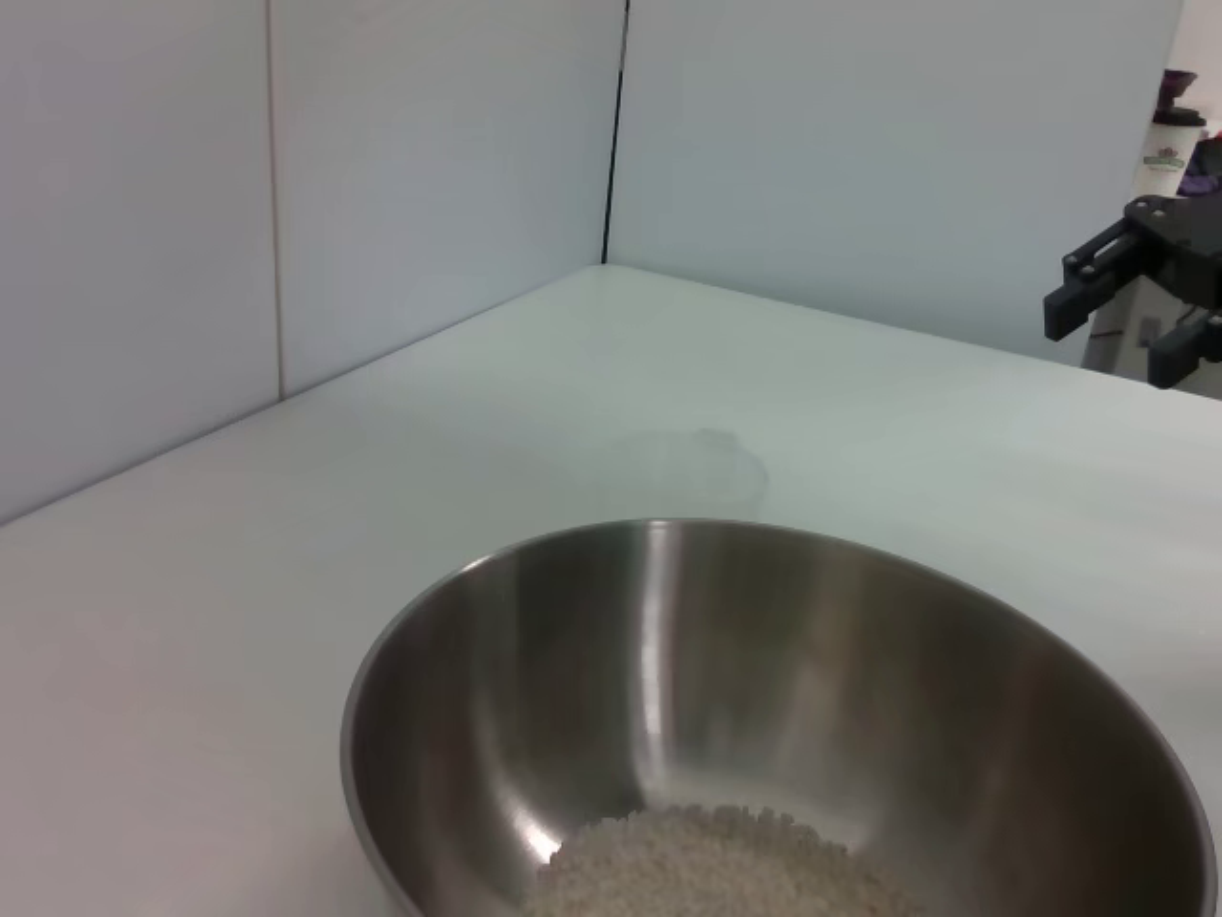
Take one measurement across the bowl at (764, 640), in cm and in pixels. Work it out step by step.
True size: about 22.1 cm
Edge pixels: (344, 718), (1148, 718)
Size in the image = 1148 - 344 = 804 px
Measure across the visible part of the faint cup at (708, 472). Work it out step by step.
True size: about 8.7 cm
Edge pixels: (612, 471), (766, 474)
Size in the image = sqrt((766 - 612)^2 + (474 - 471)^2) = 154 px
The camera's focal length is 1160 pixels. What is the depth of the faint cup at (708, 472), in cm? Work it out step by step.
Distance from the camera = focal length * true size / size in the image = 1160 * 8.7 / 154 = 65.5 cm
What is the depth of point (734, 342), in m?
0.841
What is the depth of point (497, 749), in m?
0.381
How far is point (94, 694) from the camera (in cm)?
43.7
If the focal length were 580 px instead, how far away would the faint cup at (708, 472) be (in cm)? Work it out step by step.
Distance from the camera = focal length * true size / size in the image = 580 * 8.7 / 154 = 32.8 cm
